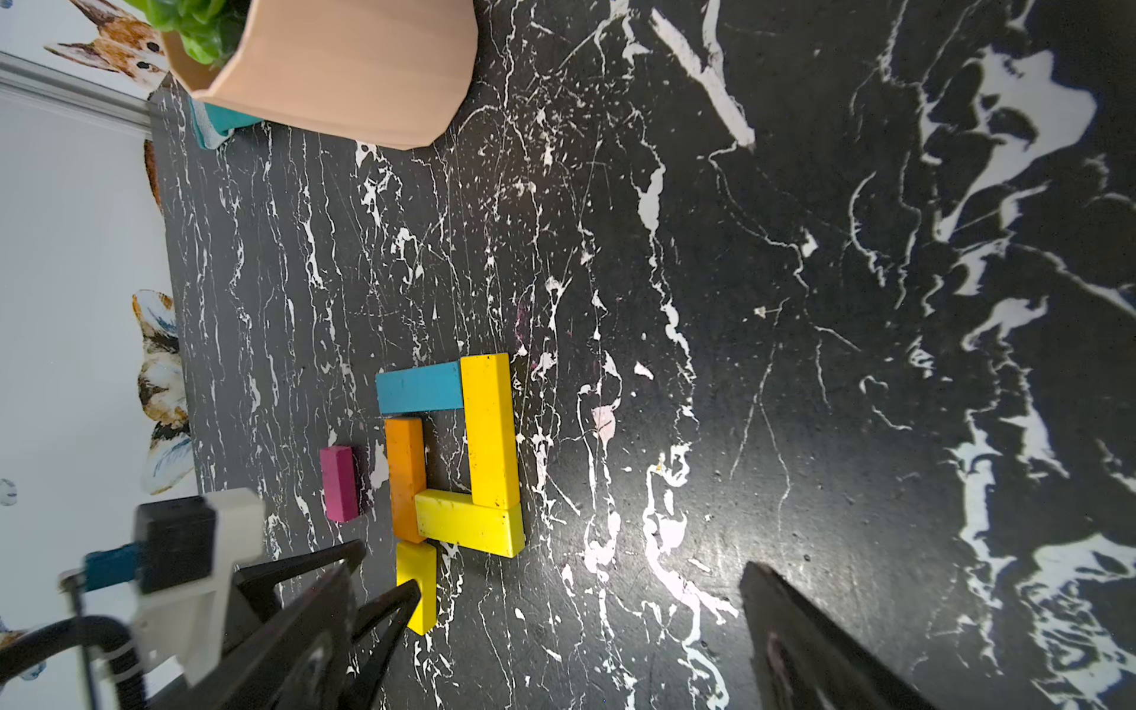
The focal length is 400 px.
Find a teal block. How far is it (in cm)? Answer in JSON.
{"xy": [420, 388], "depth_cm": 28.1}
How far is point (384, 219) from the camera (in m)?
0.311
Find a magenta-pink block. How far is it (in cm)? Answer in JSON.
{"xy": [337, 460], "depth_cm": 34.8}
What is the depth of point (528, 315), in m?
0.245
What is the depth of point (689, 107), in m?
0.186
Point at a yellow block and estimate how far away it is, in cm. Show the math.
Position in the image: (483, 528)
Edges: (464, 546), (473, 502)
Apparent size = √((473 − 464)² + (546 − 502)²) = 45 px
True size ≈ 3.1 cm
Depth = focal length × true size / apparent size = 400 × 3.1 / 45 = 27.6 cm
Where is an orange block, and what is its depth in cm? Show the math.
Position in the image: (404, 430)
Edges: (403, 418), (410, 541)
Apparent size = √((410 − 403)² + (541 − 418)²) = 123 px
True size ≈ 8.7 cm
Depth = focal length × true size / apparent size = 400 × 8.7 / 123 = 28.3 cm
